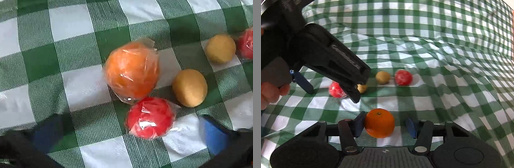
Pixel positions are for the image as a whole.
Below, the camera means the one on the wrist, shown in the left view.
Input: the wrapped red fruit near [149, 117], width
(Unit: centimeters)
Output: Something like 3.0 centimeters.
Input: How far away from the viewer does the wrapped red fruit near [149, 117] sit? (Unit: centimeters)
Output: Its depth is about 13.6 centimeters.
